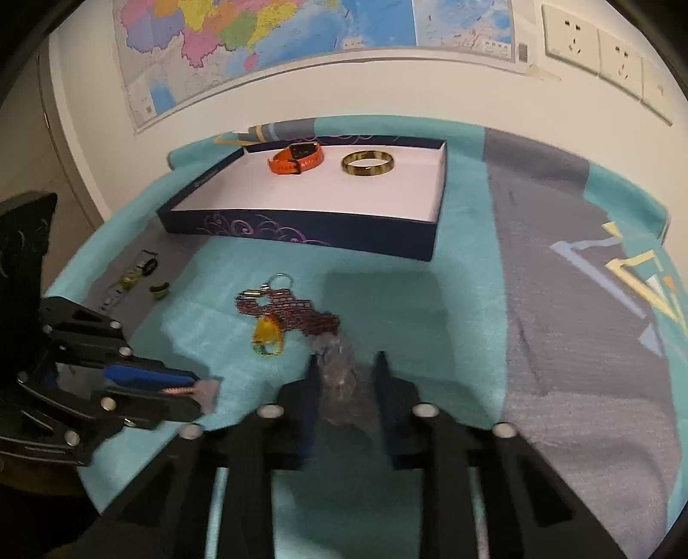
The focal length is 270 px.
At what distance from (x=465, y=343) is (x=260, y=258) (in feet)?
0.513

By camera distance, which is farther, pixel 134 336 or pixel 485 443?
pixel 134 336

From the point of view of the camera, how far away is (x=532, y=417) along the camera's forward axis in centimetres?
9.4

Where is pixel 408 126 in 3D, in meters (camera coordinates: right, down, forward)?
(0.087, -0.239, 0.305)

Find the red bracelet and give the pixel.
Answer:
(201, 394)

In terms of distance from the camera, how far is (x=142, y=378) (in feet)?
0.338

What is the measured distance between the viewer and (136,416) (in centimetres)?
8.5

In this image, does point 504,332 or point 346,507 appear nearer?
point 346,507

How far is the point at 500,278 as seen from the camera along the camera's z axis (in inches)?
6.01

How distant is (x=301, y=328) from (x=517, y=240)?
0.176 meters

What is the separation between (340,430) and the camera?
108 millimetres

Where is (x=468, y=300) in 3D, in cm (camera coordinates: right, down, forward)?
(7.3, 0.2, 14.5)

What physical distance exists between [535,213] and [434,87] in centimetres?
22.3

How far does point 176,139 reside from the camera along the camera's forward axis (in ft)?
1.545

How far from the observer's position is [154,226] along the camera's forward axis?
0.281 meters

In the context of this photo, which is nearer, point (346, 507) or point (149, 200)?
point (346, 507)

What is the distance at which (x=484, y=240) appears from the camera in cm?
17.9

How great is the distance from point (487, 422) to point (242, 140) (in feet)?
1.775
